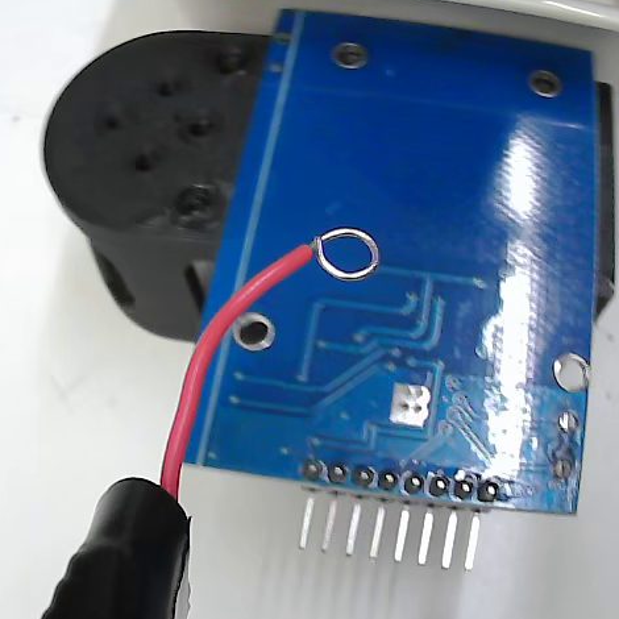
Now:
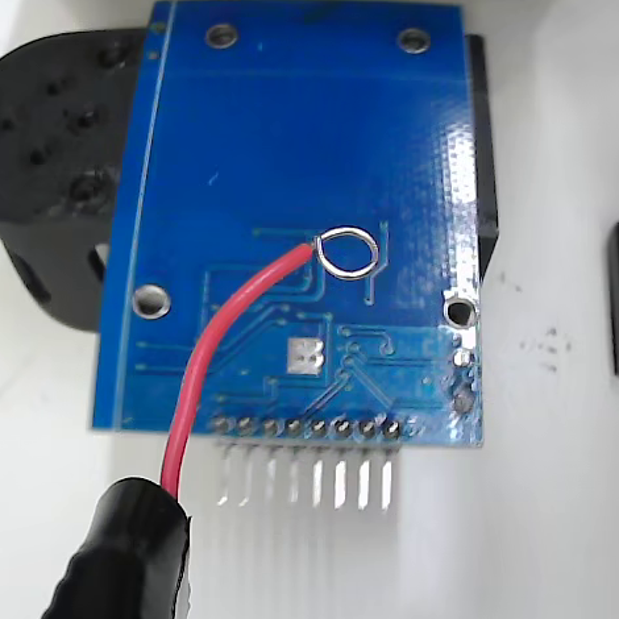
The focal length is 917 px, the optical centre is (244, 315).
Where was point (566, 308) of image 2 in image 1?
out of view
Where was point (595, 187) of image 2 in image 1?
out of view
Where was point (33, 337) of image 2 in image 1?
[108, 340]
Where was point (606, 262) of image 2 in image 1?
out of view
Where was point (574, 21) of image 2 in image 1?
out of view
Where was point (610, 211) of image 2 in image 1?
out of view
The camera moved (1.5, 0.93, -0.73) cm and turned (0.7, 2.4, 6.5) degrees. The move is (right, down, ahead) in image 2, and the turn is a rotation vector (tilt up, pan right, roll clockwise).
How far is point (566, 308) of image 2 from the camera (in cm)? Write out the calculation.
Same point in image 1: out of view, so can't triangulate
Depth by eye ~ 25.8 cm
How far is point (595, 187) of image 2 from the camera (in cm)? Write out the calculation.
Same point in image 1: out of view, so can't triangulate
Depth by eye ~ 27.0 cm
